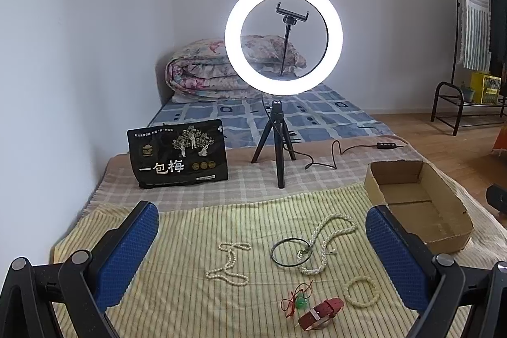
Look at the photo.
Is the black snack bag @ x=177, y=153 slimmer than 7.5 cm? Return JSON.
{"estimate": false}

Does the black snack bag @ x=177, y=153 lie closer to the camera than the red-strap watch, or farther from it? Return JSON.
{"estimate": "farther"}

Left or right: which way does the yellow striped cloth @ x=186, y=325 travel to reach the red-strap watch in this shot? Return JSON.
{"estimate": "right"}

Going by the photo, to move the black snack bag @ x=177, y=153 to where the red-strap watch is, would you go right or left? Return JSON.
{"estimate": "right"}

Relative to the camera, is the yellow striped cloth @ x=186, y=325 closer or farther than the black snack bag @ x=177, y=153? Return JSON.
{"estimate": "closer"}

